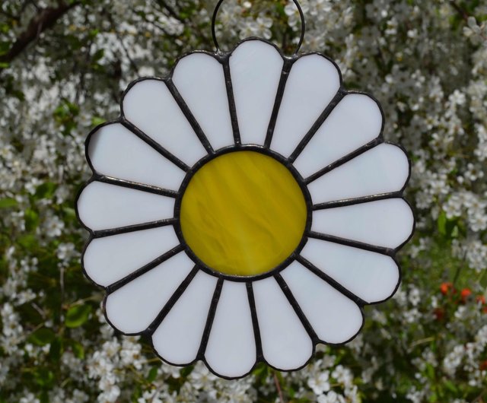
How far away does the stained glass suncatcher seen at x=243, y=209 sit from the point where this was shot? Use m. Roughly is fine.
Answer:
0.46
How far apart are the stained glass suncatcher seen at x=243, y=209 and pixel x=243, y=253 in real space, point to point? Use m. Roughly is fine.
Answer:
0.02
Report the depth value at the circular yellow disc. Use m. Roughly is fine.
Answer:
0.46
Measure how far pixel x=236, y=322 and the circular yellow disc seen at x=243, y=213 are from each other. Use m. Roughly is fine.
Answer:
0.06
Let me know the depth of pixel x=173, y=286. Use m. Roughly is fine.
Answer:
0.47
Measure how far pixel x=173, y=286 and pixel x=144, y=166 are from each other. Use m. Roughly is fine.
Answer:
0.07
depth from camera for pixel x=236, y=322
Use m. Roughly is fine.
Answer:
0.48
